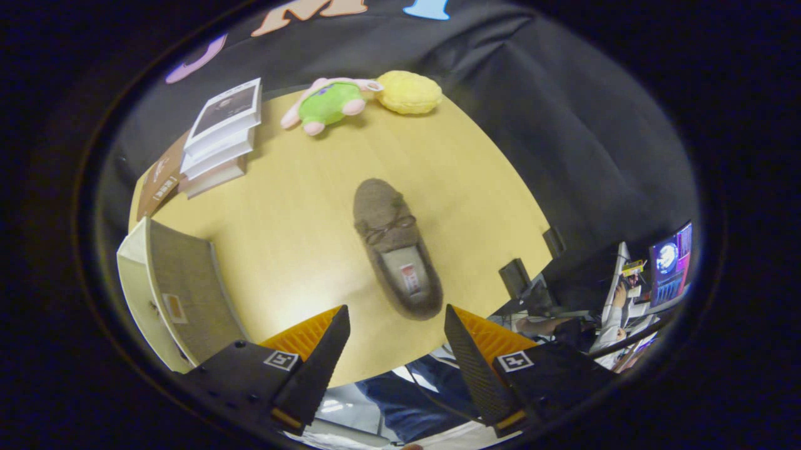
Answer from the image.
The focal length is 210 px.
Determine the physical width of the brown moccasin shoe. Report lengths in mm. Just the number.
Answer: 74
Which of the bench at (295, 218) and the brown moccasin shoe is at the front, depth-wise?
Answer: brown moccasin shoe
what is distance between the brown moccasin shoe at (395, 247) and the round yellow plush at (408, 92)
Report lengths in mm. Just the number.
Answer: 396
